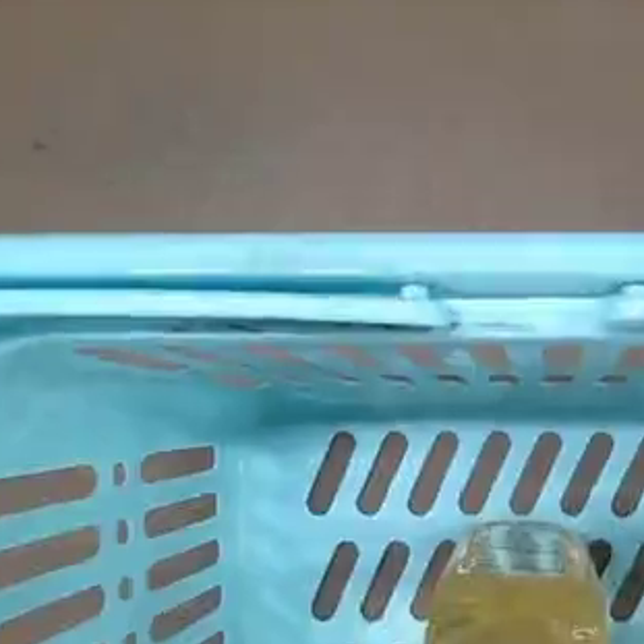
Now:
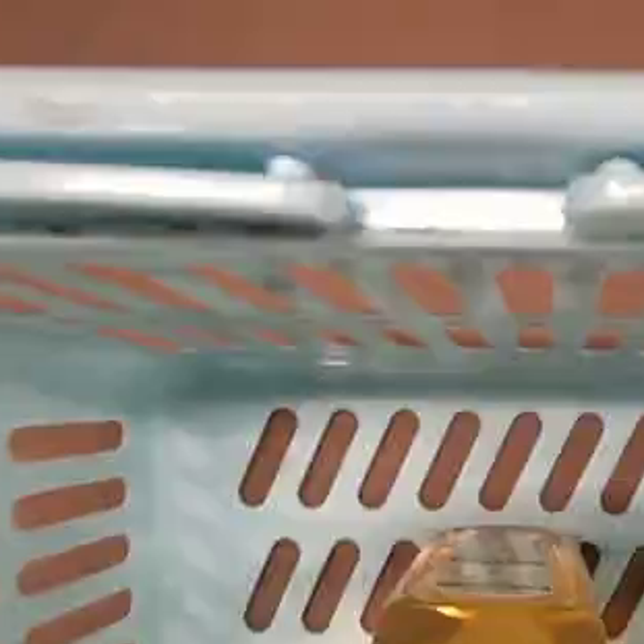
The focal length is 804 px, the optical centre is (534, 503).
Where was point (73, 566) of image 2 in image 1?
[181, 566]
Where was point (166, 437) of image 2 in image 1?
[247, 459]
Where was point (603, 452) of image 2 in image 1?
[613, 465]
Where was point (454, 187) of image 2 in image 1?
[523, 299]
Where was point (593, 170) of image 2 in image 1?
[618, 291]
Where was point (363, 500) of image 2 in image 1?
[412, 508]
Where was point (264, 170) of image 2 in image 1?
[394, 294]
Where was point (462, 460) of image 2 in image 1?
[495, 473]
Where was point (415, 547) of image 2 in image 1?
[455, 545]
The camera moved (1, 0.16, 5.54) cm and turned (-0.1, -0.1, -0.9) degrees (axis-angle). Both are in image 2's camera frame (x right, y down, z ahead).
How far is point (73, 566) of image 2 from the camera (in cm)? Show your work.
In image 1: (181, 566)
Lens distortion: small
Corrected for the turn = (181, 566) rotated by (0.1, 0.1, 0.9) degrees = (182, 559)
Parallax in x = 182 - 73 = 109 px
Pixels from centre = 182 - 534 = -352 px
Depth = (focal length * move right - pixels from centre * move ahead) / parallax = (804 * 1 - (-352) * 5.54) / 109 = (804 - (-1950.08)) / 109 = 2754.08 / 109 = 25.3 cm
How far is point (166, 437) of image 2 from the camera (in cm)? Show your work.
In image 1: (247, 459)
Lens distortion: small
Corrected for the turn = (247, 459) rotated by (0.1, 0.1, 0.9) degrees = (249, 453)
Parallax in x = 249 - 166 = 83 px
Pixels from centre = 249 - 534 = -285 px
Depth = (focal length * move right - pixels from centre * move ahead) / parallax = (804 * 1 - (-285) * 5.54) / 83 = (804 - (-1578.9)) / 83 = 2382.9 / 83 = 28.7 cm
